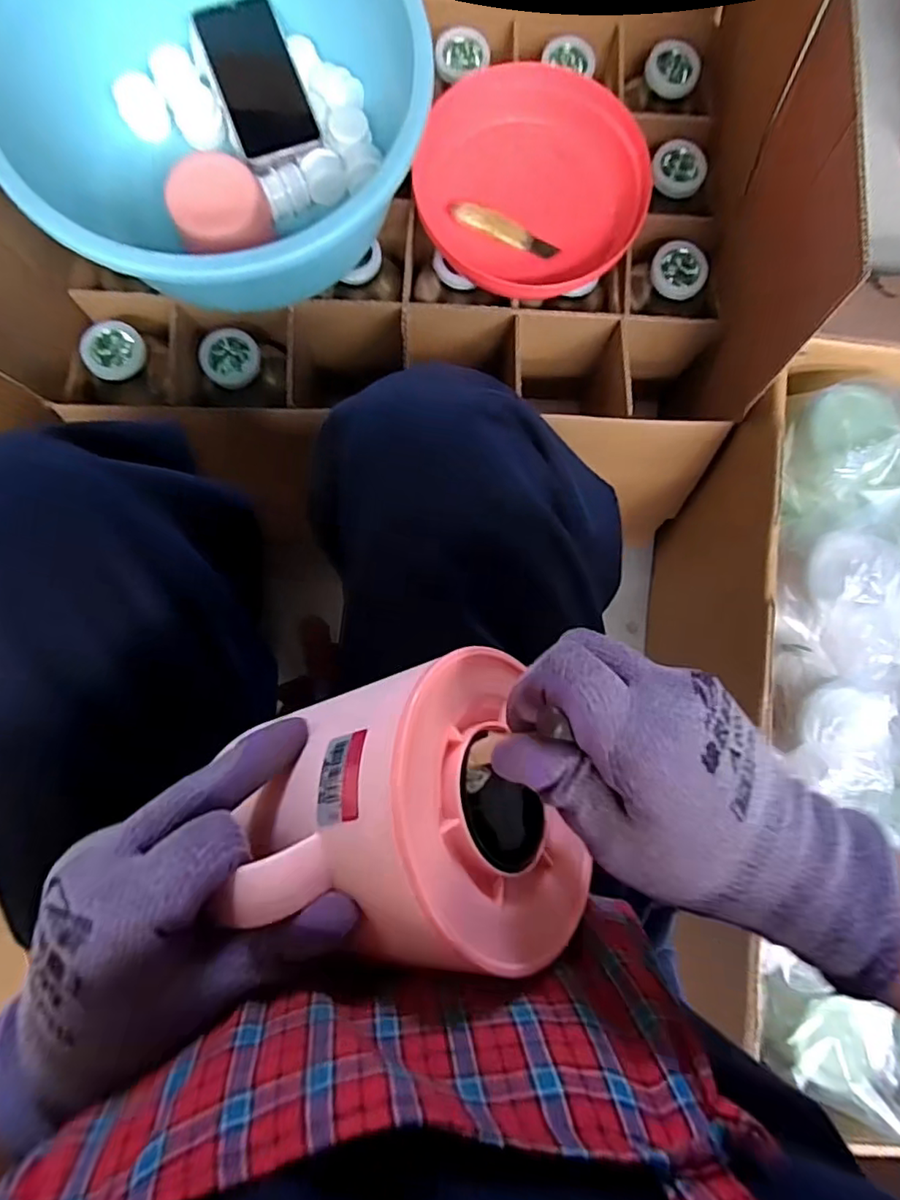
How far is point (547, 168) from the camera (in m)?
0.57
